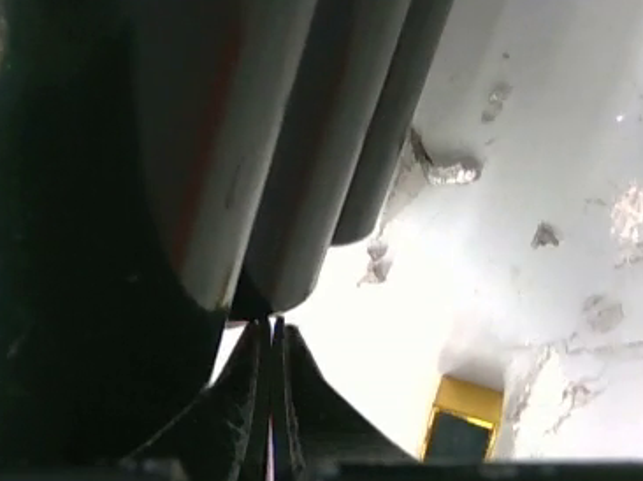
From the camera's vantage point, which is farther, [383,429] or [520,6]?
[383,429]

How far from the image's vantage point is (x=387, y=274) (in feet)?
0.821

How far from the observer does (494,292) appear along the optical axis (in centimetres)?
24.0

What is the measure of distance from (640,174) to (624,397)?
76 mm

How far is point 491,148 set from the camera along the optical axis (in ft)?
0.747

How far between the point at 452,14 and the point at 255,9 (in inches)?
5.89

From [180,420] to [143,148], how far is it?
0.036 metres

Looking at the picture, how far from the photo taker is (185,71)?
0.083 metres

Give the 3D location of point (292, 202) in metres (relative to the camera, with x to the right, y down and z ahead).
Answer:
(-0.006, -0.007, 0.132)

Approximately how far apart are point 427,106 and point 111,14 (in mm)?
167

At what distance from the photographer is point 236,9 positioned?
83 mm

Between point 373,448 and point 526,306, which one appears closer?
point 373,448

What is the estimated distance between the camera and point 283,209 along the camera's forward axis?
5.18 inches

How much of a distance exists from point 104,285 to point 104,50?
3.1 cm

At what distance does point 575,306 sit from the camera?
0.765 feet

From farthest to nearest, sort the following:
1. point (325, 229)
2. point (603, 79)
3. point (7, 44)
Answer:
point (603, 79) → point (325, 229) → point (7, 44)

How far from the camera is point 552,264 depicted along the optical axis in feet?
0.760

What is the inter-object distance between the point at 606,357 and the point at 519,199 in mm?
61

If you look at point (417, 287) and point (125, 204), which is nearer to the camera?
point (125, 204)

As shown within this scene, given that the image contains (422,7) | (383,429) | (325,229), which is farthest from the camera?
(383,429)

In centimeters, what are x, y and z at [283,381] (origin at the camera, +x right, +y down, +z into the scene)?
(-0.6, 2.2, 10.8)

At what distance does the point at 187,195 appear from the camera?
0.091m

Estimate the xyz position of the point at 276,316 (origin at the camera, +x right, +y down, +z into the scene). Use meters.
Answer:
(-0.010, 0.016, 0.145)
